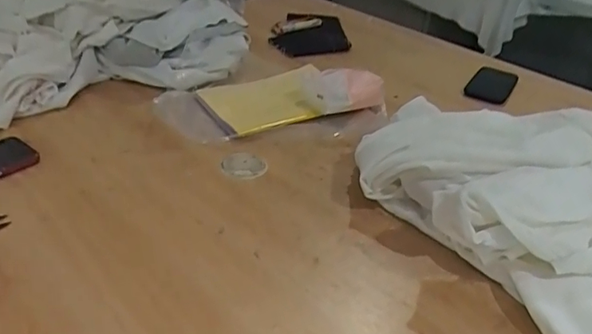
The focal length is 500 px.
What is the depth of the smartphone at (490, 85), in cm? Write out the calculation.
Edges: (470, 79), (512, 91)
Physical size parallel to the image plane ~ 8.4 cm
Apparent size = sqrt((512 - 470)**2 + (91 - 79)**2) = 44 px
Distance from the camera = focal length * physical size / apparent size = 500 * 8.4 / 44 = 95.5 cm
